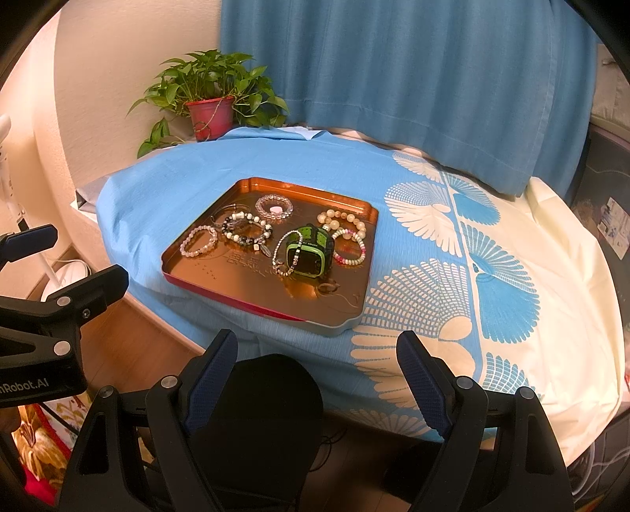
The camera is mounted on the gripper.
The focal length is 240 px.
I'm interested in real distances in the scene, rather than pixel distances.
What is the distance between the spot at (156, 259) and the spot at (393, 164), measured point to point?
That's roughly 586 mm.
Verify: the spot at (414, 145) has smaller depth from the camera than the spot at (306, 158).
No.
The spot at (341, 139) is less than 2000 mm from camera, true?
Yes.
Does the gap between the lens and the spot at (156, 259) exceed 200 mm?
Yes.
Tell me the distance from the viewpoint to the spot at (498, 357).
Depth: 211 mm.
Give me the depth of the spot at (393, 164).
586 mm.
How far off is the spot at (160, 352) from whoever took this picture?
Around 688 mm.
